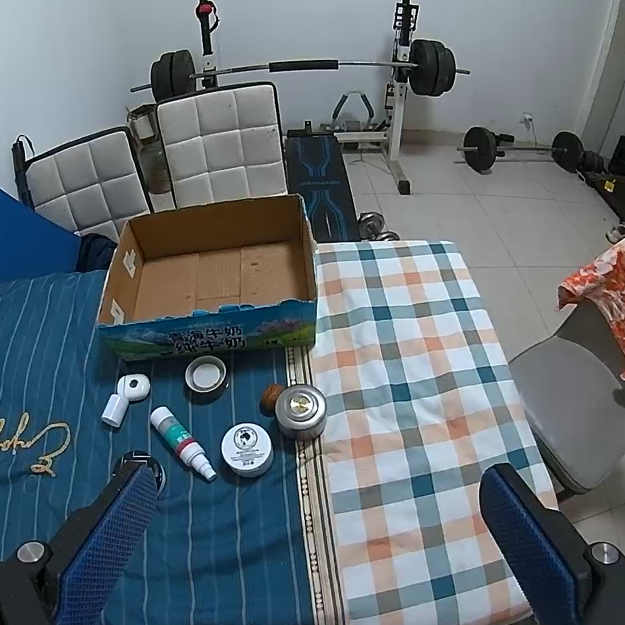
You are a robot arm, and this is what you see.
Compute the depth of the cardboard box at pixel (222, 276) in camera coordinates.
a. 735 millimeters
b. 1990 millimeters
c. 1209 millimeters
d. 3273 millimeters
a.
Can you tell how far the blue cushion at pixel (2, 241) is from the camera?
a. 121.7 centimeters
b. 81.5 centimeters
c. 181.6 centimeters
b.
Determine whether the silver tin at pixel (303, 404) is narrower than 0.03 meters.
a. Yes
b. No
b.
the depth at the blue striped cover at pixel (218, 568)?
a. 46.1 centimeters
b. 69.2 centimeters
a.
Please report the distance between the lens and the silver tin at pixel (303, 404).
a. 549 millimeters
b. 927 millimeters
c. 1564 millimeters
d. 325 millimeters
a.
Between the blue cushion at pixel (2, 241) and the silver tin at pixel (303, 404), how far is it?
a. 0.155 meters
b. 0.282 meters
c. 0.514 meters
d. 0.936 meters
d.
